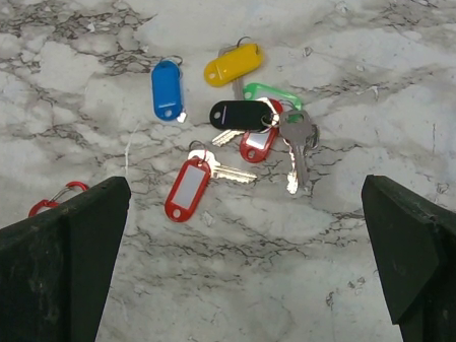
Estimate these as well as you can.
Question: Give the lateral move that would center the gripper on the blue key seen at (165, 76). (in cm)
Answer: left by 7 centimeters

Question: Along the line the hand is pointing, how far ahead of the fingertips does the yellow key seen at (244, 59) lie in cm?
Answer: 16 centimeters

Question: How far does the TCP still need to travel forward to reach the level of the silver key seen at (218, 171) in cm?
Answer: 8 centimeters

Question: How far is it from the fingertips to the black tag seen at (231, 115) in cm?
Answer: 15 centimeters

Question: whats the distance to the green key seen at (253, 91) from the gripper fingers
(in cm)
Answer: 16 centimeters

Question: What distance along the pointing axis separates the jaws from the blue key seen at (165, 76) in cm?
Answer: 15 centimeters

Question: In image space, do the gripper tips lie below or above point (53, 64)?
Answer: below

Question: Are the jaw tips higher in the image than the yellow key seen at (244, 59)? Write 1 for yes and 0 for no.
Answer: 0

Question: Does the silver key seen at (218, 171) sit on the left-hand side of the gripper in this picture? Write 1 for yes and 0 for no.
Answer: 1

